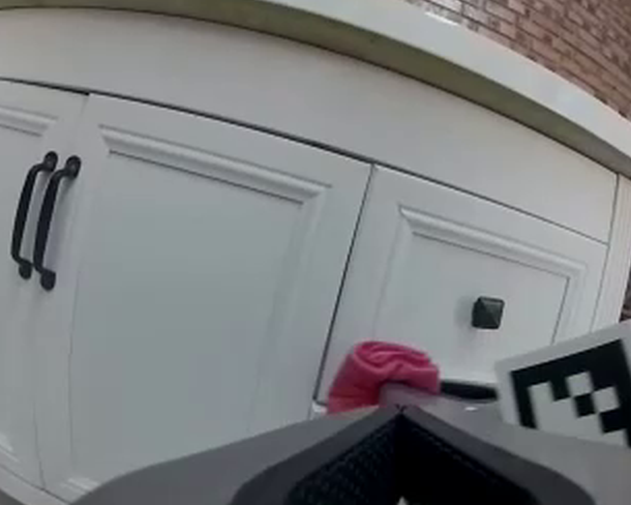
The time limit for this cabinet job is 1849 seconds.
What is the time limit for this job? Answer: The time limit for this job is 1849 seconds.
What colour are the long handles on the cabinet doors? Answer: Black
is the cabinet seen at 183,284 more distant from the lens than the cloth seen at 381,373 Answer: yep
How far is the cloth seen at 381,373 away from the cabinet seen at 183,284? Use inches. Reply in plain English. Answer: Taking depth into account, the cloth seen at 381,373 and the cabinet seen at 183,284 are 7.2 inches apart.
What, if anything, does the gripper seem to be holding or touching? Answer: Possibly a pink cloth
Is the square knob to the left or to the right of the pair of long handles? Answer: Right
